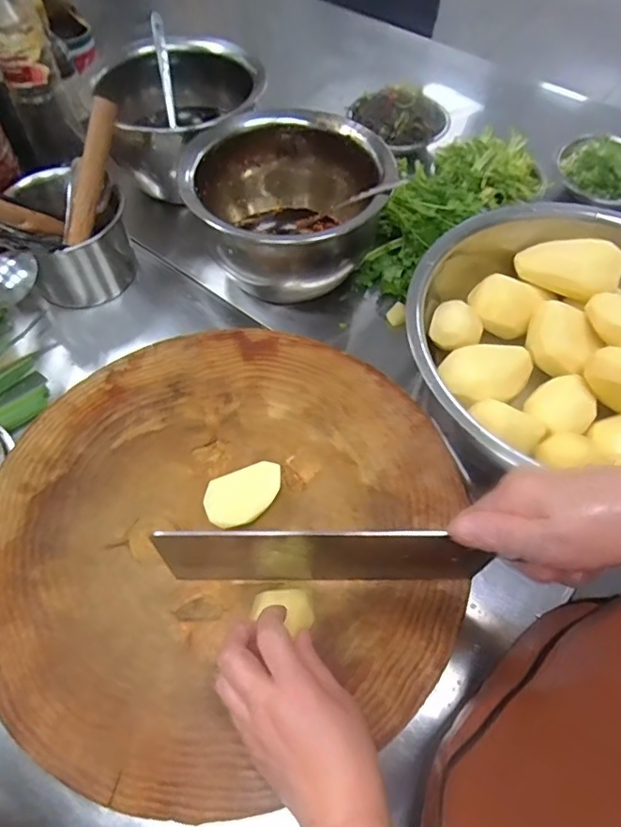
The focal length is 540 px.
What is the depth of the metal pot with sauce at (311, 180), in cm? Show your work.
Edges: (178, 178), (398, 178)
True size ≈ 28.5 cm
Size in the image = 398 − 178 = 220 px
Distance from the camera = focal length × true size / size in the image = 540 × 28.5 / 220 = 70.0 cm
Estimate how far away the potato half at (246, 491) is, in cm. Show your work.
Edges: (204, 509), (281, 480)
True size ≈ 7.1 cm
Size in the image = √((281 − 204)² + (509 − 480)²) = 82 px
Distance from the camera = focal length × true size / size in the image = 540 × 7.1 / 82 = 46.8 cm
